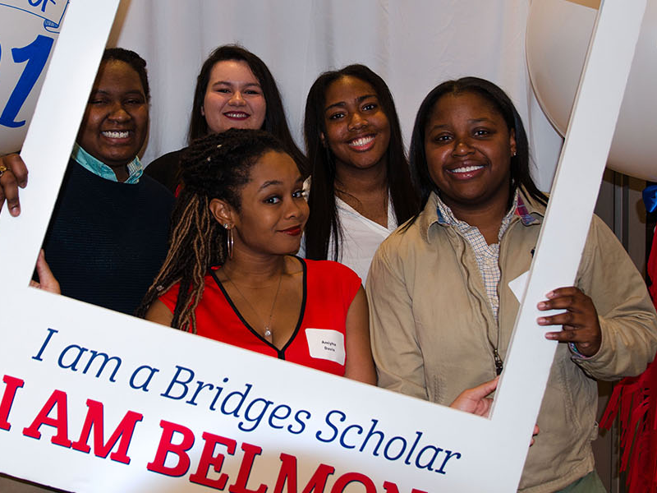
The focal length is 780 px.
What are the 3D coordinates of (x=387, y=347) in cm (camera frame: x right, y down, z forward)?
(10, 18, 138)

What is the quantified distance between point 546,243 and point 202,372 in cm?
49

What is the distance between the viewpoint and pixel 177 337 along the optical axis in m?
0.98

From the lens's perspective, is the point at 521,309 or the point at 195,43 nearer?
the point at 521,309

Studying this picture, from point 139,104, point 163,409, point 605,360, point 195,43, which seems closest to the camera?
point 163,409

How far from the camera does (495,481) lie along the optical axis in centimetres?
105

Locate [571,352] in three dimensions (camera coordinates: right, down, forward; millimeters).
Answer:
(421, 184, 1390)

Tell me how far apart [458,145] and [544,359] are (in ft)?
1.66

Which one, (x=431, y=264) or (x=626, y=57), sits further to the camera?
(x=431, y=264)

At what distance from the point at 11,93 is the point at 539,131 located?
1.48 metres

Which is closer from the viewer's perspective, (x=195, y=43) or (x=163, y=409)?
(x=163, y=409)

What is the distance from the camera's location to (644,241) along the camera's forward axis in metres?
2.61

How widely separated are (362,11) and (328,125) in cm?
48

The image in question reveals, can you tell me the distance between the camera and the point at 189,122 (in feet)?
6.96

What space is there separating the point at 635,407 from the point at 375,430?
1.03 m

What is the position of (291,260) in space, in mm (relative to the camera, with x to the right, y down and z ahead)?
(-72, 28, 1504)

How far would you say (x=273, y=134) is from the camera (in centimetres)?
187

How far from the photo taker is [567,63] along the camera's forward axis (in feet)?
5.09

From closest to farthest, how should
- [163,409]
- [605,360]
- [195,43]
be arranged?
[163,409]
[605,360]
[195,43]

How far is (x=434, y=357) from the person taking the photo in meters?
1.38

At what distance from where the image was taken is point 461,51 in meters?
2.21

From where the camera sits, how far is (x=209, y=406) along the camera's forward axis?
1004mm

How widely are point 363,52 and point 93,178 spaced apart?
102 centimetres
